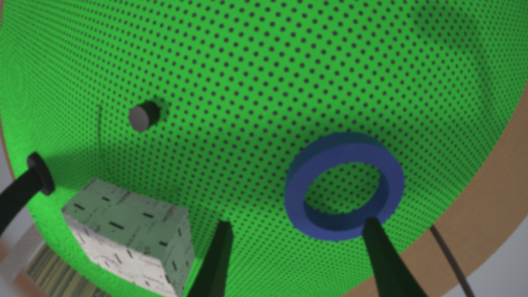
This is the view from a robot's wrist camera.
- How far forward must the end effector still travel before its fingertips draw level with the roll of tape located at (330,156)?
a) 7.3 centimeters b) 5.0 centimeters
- b
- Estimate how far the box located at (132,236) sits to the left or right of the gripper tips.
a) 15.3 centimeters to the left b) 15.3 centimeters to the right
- a
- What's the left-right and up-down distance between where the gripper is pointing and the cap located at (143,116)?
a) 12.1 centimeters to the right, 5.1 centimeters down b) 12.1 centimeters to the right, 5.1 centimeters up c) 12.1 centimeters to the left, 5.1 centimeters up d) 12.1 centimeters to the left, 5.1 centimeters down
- c
